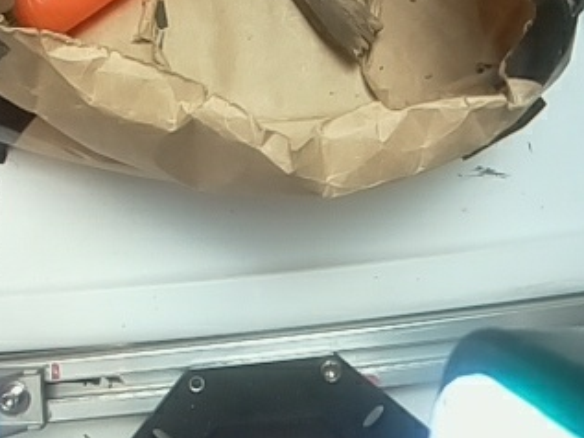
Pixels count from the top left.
(1) If you stretched a string from the surface at 159,297 straight to the chip at 323,4, how long would it be (inches)?
Solution: 6.3
(2) If you stretched a string from the surface at 341,212 straight to the surface at 378,164, how long would it be (inches)?
Solution: 4.0
(3) If you stretched a string from the surface at 151,223 straight to the surface at 245,282, how long would it be (inches)?
Solution: 2.1
(4) If you stretched a string from the surface at 435,8 straight to the surface at 393,102, how long would it be (inches)?
Solution: 2.1
(5) Let me know the depth of the chip at 323,4. (Unit: inches)
Solution: 11.3
(6) How far away does the surface at 341,212 sit from the point where this was shot (inches)?
Solution: 11.9
(7) I want to know how far the surface at 435,8 is from the camera. (Unit: inches)
Solution: 12.0
